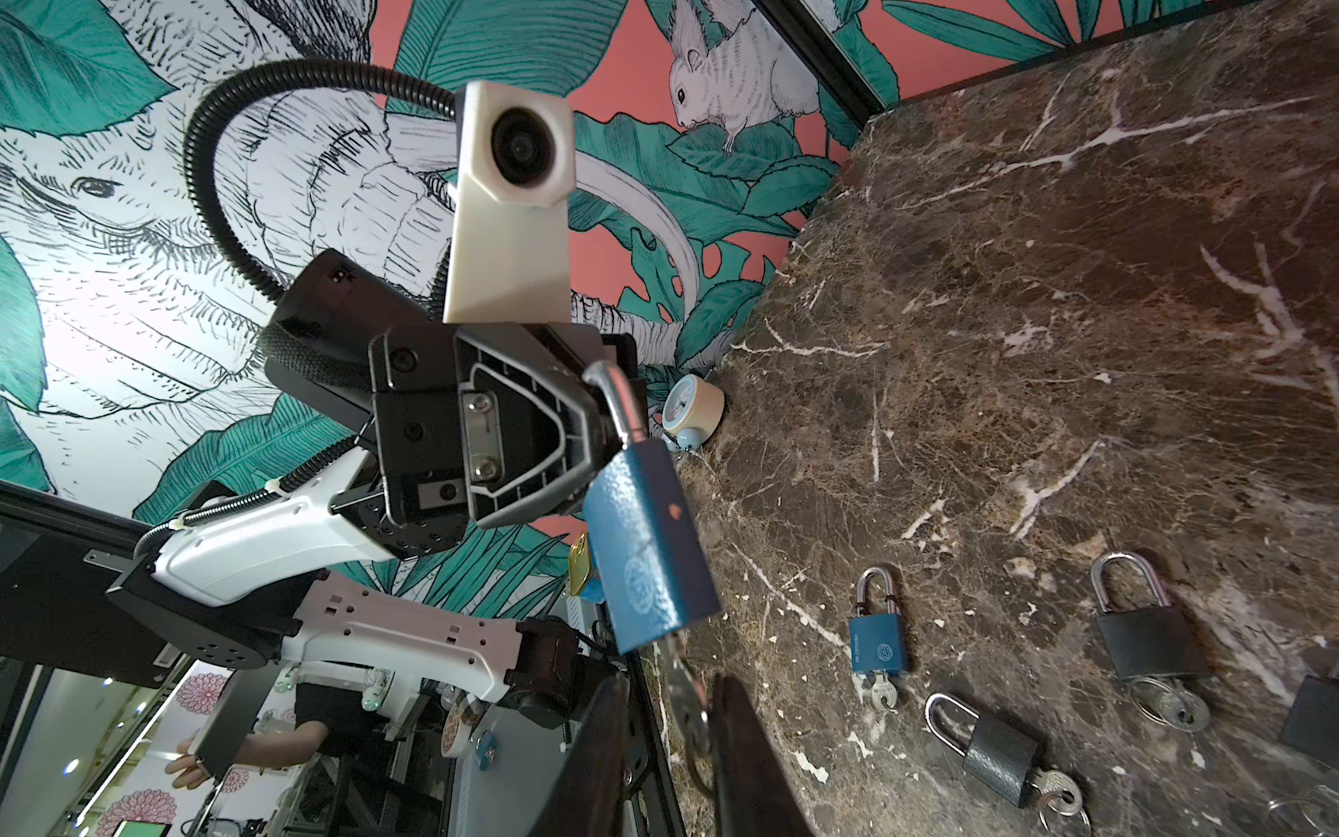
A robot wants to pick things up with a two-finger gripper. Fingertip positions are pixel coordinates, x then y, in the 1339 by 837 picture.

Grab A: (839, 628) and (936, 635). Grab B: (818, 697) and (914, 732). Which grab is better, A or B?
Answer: A

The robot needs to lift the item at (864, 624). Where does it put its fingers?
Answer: [[847, 640], [921, 631]]

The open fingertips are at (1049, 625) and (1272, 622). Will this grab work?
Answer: Yes

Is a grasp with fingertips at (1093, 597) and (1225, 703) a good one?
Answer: No

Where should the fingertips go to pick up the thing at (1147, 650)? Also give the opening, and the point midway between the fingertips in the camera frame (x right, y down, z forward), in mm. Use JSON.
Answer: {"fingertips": [[1080, 640], [1226, 626]], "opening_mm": 54, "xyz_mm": [235, 91, 227]}

